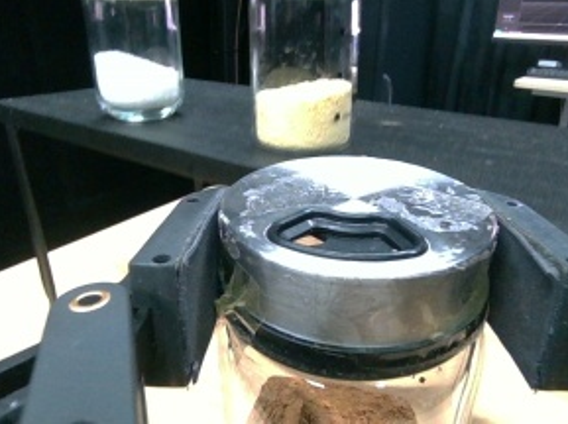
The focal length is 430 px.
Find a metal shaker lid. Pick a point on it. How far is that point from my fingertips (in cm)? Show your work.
Where the fingertips would meet: pixel (343, 221), depth ~ 11.2 cm
Metal shaker lid: pixel (358, 234), depth ~ 7.8 cm
Ahead = object depth - fingertip depth = 7.8 - 11.2 = -3.4 cm
Right of the fingertips ~ 0.0 cm
Down from the fingertips ~ 0.0 cm
Straight-line distance = sqrt(ahead**2 + right**2 + down**2) = sqrt((-3.4)**2 + 0.0**2 + 0.0**2) = 3.4 cm
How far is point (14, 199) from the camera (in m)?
1.098
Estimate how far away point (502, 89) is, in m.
1.891
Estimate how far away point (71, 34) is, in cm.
112.1
